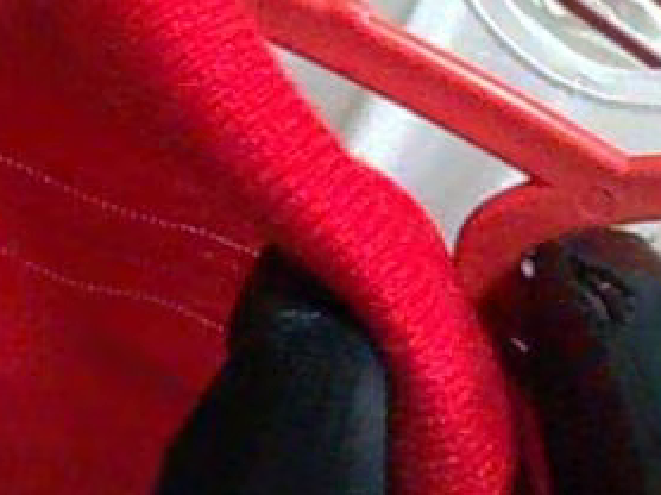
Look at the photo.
camera-to-point (655, 277) distance: 7.8 cm
lens-to-point (576, 232) distance: 8.4 cm
point (148, 320) / point (46, 191) distance: 1.9 cm
point (46, 191) camera range: 11.0 cm
Distance (point (655, 277), point (86, 210)): 6.3 cm
